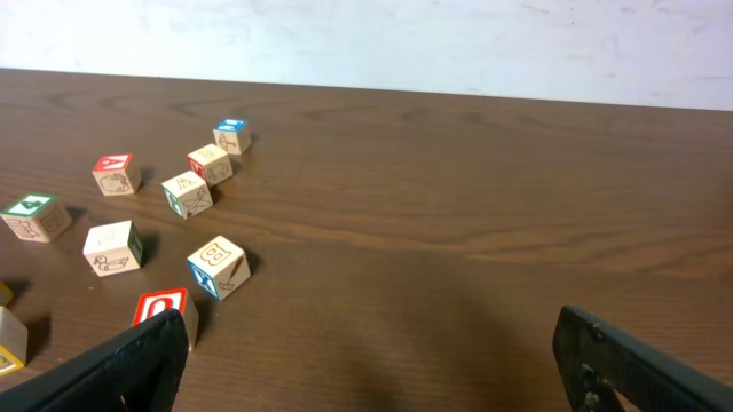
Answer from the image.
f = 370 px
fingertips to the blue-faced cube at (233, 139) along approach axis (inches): 13
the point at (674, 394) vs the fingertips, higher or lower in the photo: lower
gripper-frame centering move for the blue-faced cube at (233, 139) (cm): left: 15, down: 3
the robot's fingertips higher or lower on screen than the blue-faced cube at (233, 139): lower
